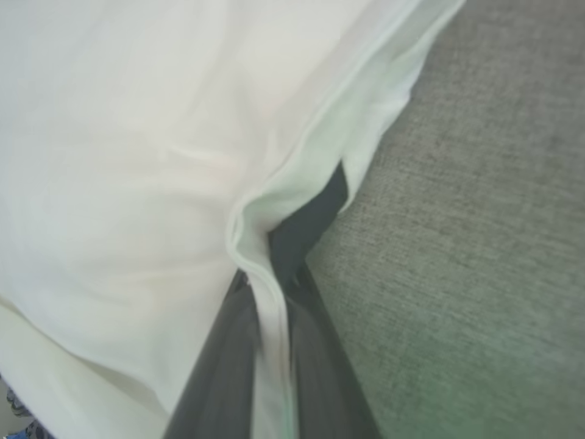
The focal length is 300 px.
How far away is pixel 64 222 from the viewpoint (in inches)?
5.53

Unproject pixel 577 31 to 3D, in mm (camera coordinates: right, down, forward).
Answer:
(68, -45, 74)

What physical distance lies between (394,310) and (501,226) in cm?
3.5

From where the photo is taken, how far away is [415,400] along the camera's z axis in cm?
8.8

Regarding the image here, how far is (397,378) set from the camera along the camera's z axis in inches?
3.51

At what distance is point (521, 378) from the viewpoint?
79mm

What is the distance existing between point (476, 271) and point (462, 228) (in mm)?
12

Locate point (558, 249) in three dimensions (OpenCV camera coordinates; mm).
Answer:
(63, 7, 75)

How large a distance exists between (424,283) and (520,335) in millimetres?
25

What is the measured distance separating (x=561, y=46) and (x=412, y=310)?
0.247ft

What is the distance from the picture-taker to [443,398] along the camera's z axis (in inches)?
3.39

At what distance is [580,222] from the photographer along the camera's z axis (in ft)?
0.241

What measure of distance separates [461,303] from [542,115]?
0.167 ft

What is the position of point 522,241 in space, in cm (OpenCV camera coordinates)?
(5.6, 0.5, 7.8)

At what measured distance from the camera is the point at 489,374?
0.082 metres

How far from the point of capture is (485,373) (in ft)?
0.271

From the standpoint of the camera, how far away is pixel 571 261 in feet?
0.244
